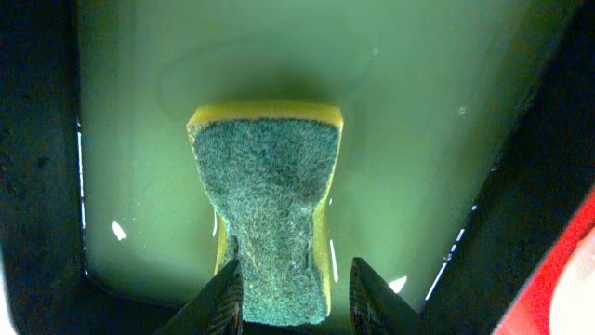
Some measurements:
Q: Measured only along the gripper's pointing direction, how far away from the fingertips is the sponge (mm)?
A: 27
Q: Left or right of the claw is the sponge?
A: left
